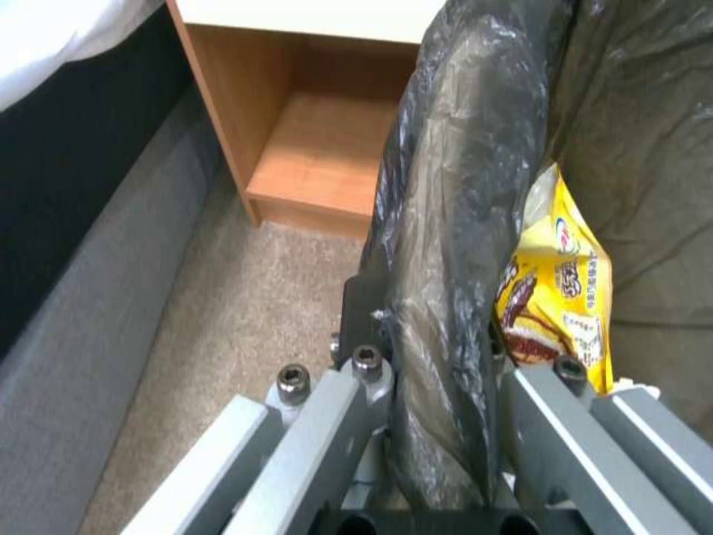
What is the distance between the camera and the spot at (120, 166)?
0.435m
Find the depth of the spot at (190, 303).
0.570m
For the spot at (211, 185) and the spot at (121, 339), whose distance to the camera is larger?
The spot at (211, 185)
What depth would a depth sensor at the camera report for the spot at (153, 313)?
0.536m
What's the length of the vector from the spot at (153, 313) to the spot at (96, 508)?
0.197m
the depth at the spot at (128, 229)?
0.474m
Work out how far the spot at (96, 508) is from the camera's viewpoint.
0.454m
